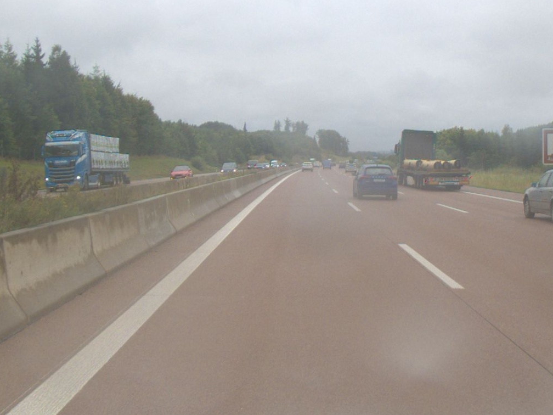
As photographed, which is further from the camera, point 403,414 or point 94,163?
point 94,163

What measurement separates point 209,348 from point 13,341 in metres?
1.76

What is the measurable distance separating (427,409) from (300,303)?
434 centimetres

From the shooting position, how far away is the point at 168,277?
39.5 feet

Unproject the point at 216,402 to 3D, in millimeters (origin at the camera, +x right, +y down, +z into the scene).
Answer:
(-384, 1197, 5798)

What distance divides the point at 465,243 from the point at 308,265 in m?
4.88

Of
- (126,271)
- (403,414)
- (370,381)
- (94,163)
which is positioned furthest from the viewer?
(94,163)

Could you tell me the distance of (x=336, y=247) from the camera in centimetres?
1615

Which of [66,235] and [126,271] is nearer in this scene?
[66,235]

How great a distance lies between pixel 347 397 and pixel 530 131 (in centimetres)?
4751

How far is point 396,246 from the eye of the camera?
16641mm

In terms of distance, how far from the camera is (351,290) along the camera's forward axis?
1084 centimetres

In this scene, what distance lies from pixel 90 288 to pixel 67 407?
206 inches

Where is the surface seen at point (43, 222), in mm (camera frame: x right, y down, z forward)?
(-2603, 148, 10026)

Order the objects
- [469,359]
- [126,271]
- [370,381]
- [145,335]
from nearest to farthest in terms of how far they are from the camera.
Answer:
[370,381] → [469,359] → [145,335] → [126,271]

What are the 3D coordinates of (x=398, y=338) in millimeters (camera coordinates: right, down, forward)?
(1106, 1125, 8025)

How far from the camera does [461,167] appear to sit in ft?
163

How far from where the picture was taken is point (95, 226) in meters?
12.1

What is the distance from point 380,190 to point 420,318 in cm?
2741

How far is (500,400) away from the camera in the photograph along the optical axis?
586 cm

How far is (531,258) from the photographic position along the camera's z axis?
14626 mm

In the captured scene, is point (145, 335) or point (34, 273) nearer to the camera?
point (145, 335)

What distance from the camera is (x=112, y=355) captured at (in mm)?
7204
